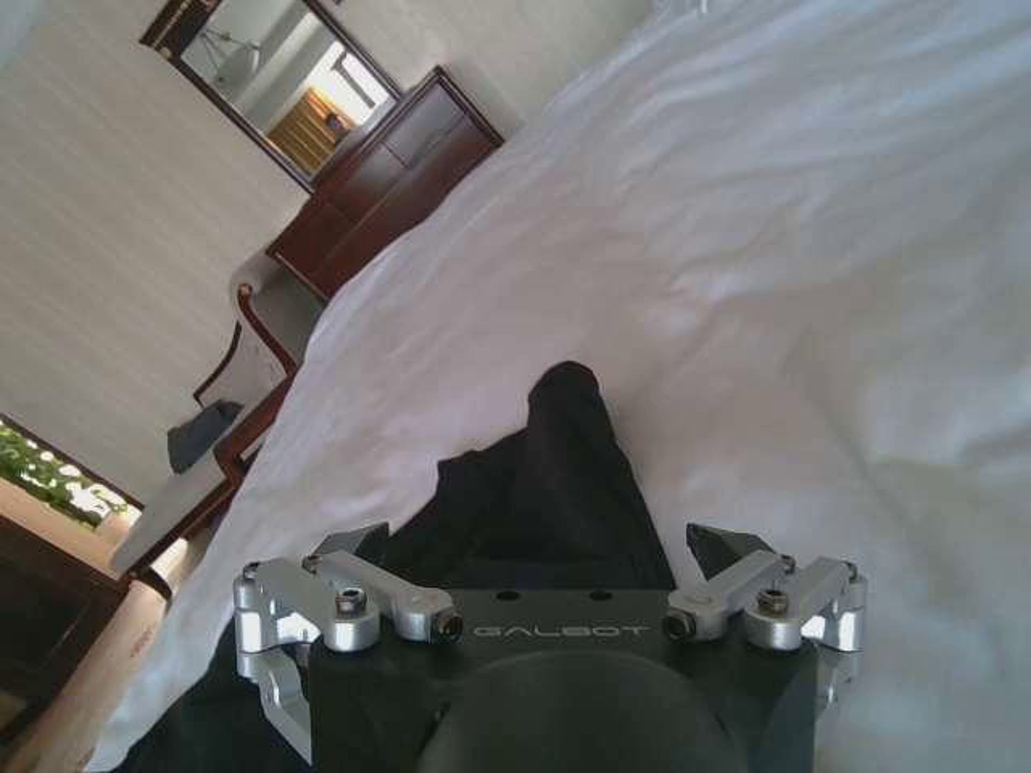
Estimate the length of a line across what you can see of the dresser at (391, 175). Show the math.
True size ≈ 108.7 cm
Endpoints: (287, 266), (472, 106)
Size in pixels = √((472 − 287)² + (266 − 106)²) = 245 px
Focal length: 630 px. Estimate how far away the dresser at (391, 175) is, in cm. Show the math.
Distance from the camera = focal length × true size ÷ size in pixels = 630 × 108.7 ÷ 245 = 279.5 cm
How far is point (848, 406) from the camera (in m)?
0.236
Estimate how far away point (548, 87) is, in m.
2.972
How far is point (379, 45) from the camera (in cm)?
286.2
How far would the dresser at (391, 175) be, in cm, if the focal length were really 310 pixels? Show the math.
Distance from the camera = focal length × true size ÷ size in pixels = 310 × 108.7 ÷ 245 = 137.5 cm
